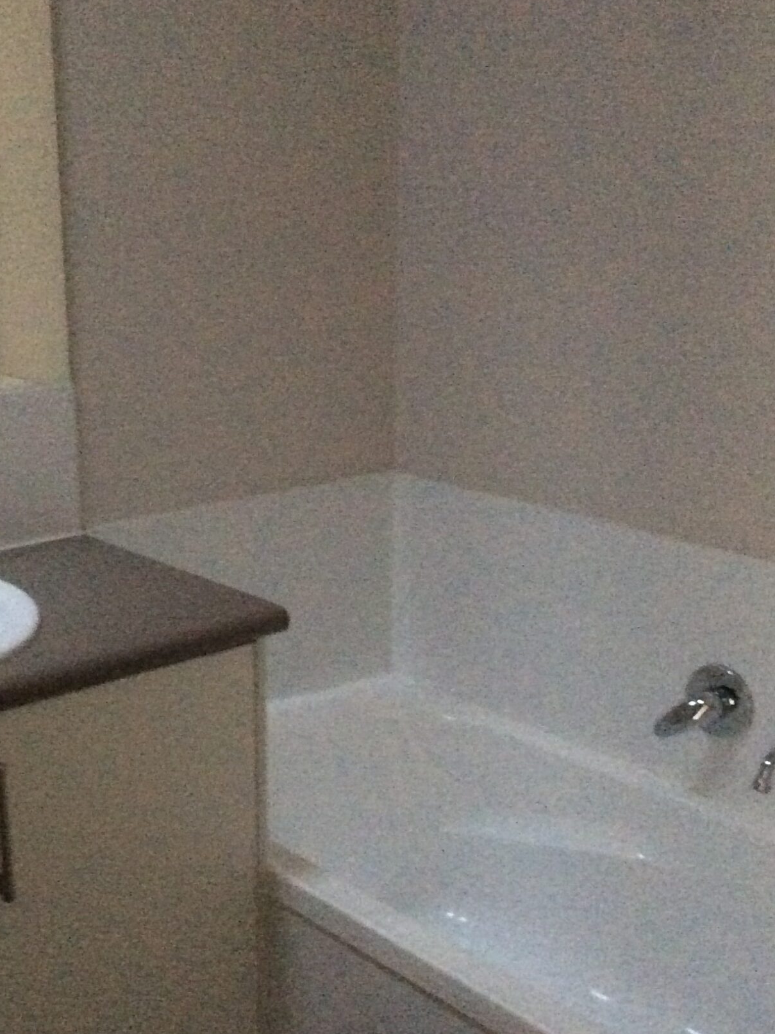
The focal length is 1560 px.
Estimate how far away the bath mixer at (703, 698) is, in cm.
243.7
